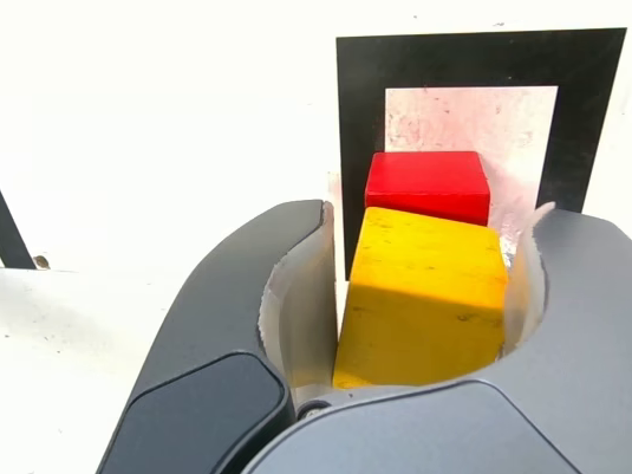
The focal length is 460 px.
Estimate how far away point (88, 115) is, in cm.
19.7
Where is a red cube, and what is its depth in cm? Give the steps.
Position in the image: (441, 184)
Edge pixels: (370, 171), (489, 190)
Size in pixels = √((489 - 370)² + (190 - 171)²) = 121 px
Real size ≈ 4.2 cm
Distance = focal length × real size / size in pixels = 460 × 4.2 / 121 = 16.0 cm
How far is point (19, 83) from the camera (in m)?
0.195
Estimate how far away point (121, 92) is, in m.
0.189
